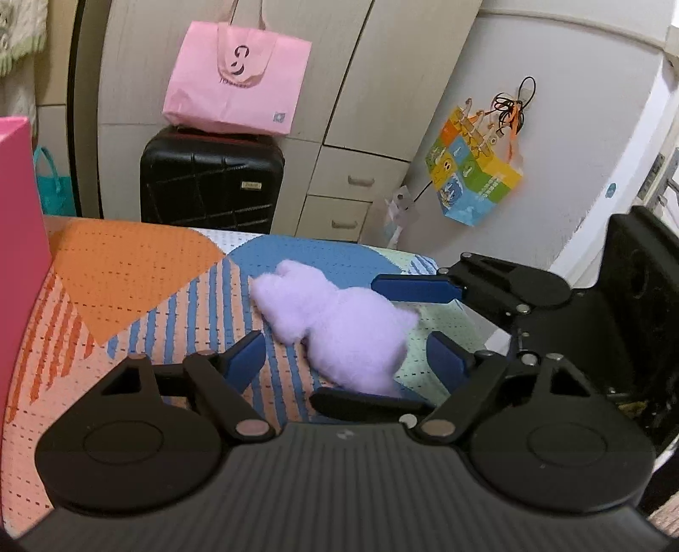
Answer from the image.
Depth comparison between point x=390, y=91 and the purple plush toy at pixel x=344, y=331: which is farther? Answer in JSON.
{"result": "point x=390, y=91"}
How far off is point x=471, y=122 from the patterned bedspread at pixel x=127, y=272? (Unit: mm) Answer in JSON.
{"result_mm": 784}
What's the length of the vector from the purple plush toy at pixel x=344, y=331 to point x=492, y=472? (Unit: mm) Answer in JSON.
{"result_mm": 134}
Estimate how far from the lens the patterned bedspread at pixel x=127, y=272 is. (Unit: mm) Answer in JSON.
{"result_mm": 188}
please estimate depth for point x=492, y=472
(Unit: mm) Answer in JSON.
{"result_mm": 43}
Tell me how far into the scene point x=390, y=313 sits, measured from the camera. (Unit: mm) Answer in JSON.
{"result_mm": 199}
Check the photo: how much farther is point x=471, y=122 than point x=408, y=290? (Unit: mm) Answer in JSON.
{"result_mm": 491}
